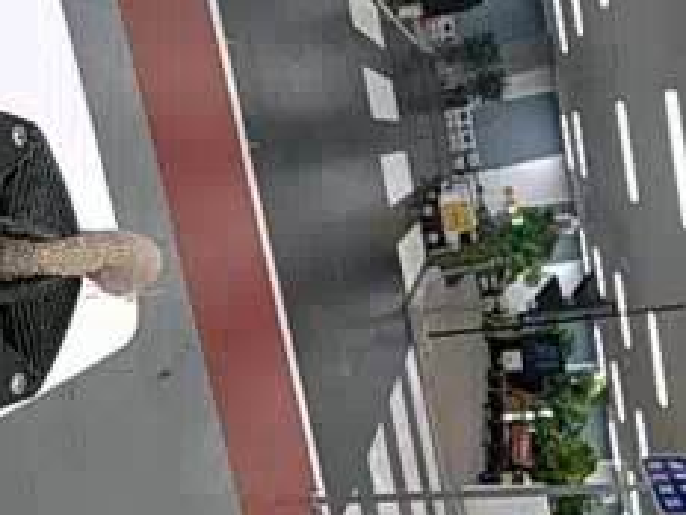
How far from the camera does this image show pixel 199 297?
2451mm

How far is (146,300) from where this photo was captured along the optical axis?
2.079 m

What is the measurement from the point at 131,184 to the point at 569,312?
5188 millimetres

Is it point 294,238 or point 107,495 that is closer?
point 107,495

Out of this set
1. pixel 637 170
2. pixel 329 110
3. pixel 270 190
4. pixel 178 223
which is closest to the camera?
pixel 178 223

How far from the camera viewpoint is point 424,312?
6966 millimetres

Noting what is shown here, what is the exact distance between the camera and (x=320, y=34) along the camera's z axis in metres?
5.117

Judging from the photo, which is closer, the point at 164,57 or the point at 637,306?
the point at 164,57

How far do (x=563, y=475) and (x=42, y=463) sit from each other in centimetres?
988.5

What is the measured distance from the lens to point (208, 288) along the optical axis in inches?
99.83

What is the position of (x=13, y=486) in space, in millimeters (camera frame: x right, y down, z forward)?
(-760, 528, 1420)

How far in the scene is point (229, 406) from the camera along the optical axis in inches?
101.00

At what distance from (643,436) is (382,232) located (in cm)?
706.9

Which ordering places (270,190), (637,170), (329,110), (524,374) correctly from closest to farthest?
1. (270,190)
2. (329,110)
3. (637,170)
4. (524,374)

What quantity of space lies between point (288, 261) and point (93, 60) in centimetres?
172.0

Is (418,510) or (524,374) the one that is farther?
(524,374)

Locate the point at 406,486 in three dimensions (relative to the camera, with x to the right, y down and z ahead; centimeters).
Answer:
(49.9, 184.3, 520.9)

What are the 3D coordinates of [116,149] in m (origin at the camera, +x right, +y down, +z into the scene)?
(-0.744, -0.354, 2.055)

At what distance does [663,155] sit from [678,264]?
1124 mm

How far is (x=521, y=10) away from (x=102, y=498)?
14.101m

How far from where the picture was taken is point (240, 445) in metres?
2.612

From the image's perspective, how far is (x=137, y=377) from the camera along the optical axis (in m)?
1.946

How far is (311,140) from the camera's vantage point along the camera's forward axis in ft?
14.268
